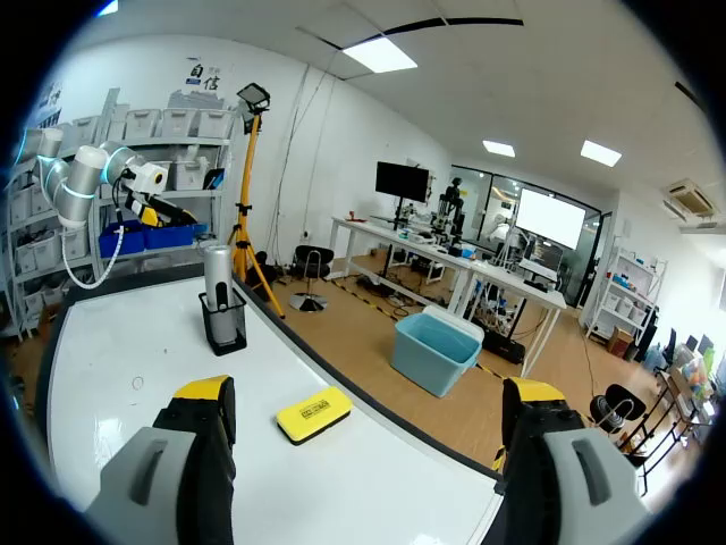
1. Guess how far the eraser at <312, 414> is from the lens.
The camera is 28.1cm from the eraser at <312, 414>.
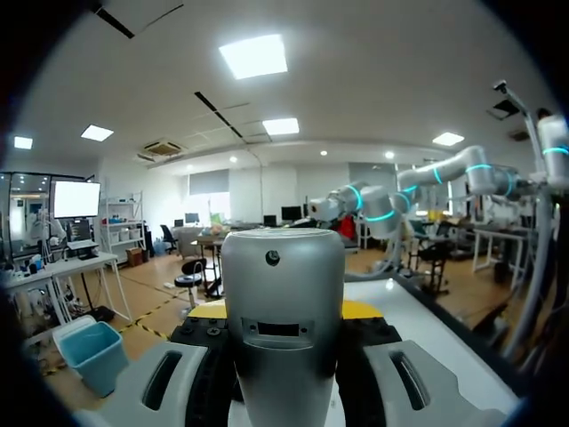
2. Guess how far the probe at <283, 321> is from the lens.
The camera is 6.4cm from the probe at <283, 321>.
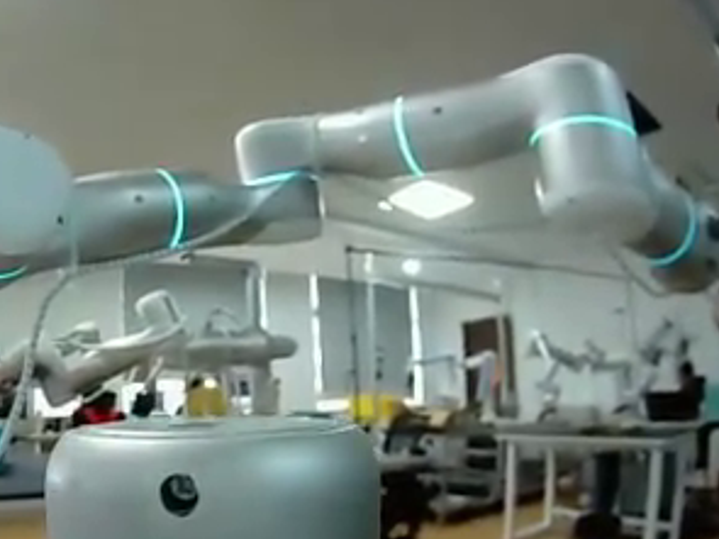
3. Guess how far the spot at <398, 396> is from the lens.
The camera is 498.2cm from the spot at <398, 396>.
